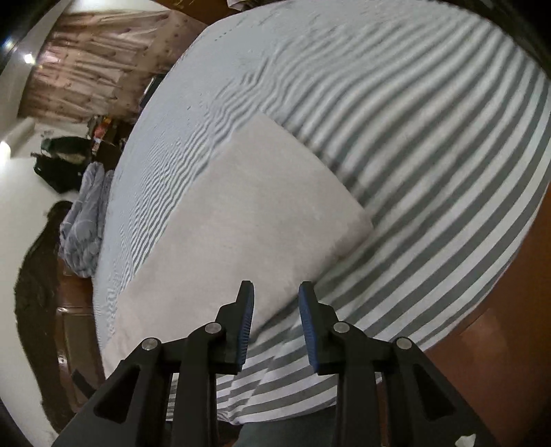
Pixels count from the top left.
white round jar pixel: No white round jar visible
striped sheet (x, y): column 430, row 171
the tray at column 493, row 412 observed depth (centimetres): Not in the image
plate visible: False
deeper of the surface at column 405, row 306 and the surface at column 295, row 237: surface at column 295, row 237
